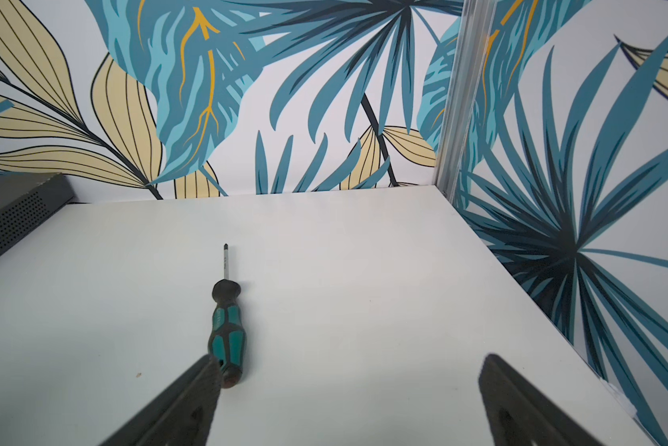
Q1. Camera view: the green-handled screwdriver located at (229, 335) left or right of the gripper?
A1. left

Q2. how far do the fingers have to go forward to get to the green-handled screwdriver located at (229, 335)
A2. 9.3 cm

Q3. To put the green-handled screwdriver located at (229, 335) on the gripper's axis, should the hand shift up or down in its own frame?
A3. down

